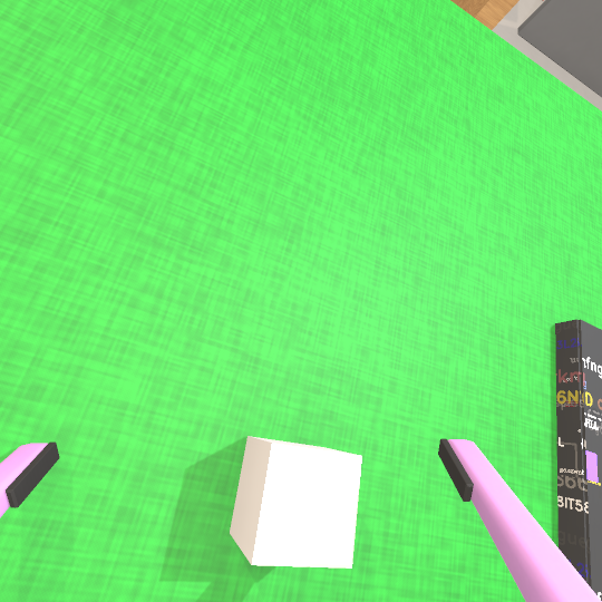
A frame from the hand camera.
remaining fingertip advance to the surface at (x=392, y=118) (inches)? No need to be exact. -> ~4 inches.
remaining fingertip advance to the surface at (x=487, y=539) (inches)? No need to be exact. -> ~1 inch.
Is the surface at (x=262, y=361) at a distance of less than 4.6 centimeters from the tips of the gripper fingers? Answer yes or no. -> Yes.
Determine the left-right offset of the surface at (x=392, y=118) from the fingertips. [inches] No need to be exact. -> Right: 2 inches.
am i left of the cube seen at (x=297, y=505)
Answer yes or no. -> Yes.
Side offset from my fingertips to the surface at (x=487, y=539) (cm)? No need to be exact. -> Right: 8 centimeters.
